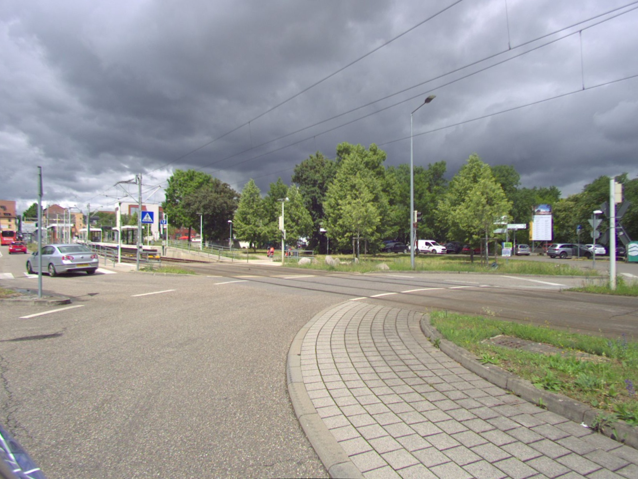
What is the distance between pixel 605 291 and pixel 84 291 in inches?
618

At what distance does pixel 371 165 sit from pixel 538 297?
37000 mm

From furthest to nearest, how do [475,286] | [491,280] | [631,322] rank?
[491,280]
[475,286]
[631,322]

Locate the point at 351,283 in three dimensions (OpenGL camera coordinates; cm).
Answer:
(122, -157, -1471)

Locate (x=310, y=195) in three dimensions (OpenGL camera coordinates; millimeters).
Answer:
(-1034, 4842, -45014)

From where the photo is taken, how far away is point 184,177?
2651 inches

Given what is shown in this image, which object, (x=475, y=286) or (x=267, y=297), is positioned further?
(x=475, y=286)

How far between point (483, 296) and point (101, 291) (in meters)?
11.6

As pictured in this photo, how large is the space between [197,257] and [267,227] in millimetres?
13640

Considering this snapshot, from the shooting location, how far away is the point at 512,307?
8960 millimetres

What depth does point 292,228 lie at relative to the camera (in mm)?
40862

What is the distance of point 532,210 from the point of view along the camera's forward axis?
5083 cm

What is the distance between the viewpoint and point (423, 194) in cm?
4156

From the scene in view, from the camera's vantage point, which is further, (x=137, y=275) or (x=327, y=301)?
(x=137, y=275)

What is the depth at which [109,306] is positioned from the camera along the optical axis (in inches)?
378

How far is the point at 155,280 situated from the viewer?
52.5 feet

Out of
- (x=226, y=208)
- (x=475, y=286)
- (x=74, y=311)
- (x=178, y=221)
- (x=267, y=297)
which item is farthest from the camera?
(x=178, y=221)

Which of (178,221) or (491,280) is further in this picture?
(178,221)

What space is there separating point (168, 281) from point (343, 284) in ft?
22.9

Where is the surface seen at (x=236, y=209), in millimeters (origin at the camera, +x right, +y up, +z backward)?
(-11237, 4001, -53868)

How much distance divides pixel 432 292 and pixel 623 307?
14.3 ft

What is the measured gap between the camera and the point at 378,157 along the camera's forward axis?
48.4 metres

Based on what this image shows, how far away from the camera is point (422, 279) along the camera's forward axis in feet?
56.2
